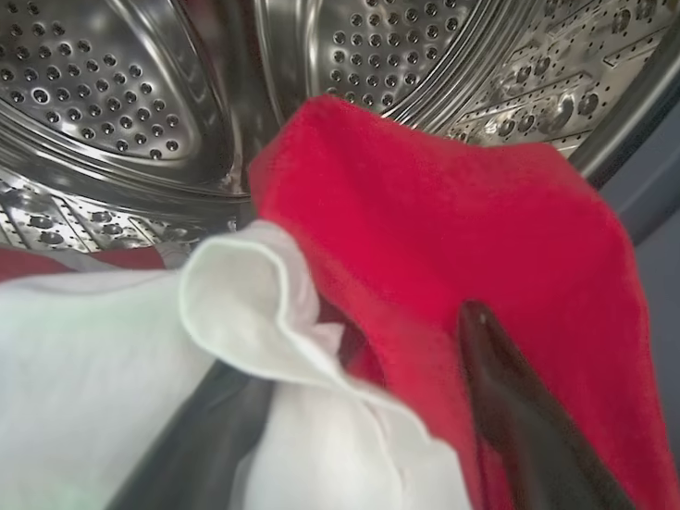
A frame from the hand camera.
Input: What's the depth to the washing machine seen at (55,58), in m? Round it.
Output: 0.34 meters.
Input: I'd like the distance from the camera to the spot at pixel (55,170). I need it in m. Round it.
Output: I'd estimate 0.37 meters.
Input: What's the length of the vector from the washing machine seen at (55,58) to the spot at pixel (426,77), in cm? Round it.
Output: Around 29 centimeters.
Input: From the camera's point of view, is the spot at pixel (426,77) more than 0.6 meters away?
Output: no
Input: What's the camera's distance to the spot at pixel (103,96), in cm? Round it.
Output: Roughly 36 centimeters.
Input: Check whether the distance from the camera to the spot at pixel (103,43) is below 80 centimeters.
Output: yes
